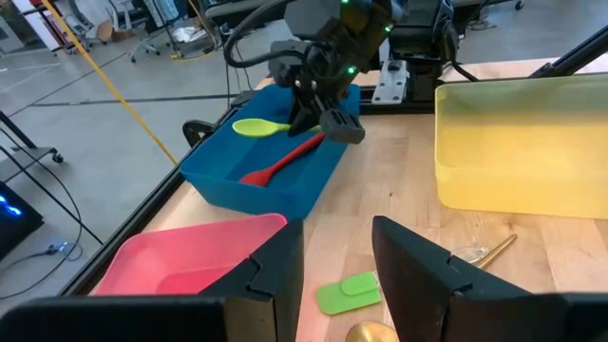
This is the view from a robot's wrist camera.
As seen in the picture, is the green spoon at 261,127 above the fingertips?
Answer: Yes
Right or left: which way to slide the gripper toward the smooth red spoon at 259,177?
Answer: Left
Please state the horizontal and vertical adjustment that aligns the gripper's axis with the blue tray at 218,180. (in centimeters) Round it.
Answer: Left by 12 centimeters, down by 8 centimeters
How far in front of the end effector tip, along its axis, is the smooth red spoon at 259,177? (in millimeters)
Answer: 327 millimeters
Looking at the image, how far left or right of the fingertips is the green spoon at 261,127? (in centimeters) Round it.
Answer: Left by 7 centimeters
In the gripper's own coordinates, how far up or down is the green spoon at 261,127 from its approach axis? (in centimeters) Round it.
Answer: Down by 3 centimeters
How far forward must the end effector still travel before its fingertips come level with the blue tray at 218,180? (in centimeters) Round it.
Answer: 25 centimeters
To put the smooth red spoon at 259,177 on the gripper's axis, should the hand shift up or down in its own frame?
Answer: Down
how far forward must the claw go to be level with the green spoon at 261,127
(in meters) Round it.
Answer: 0.34 meters
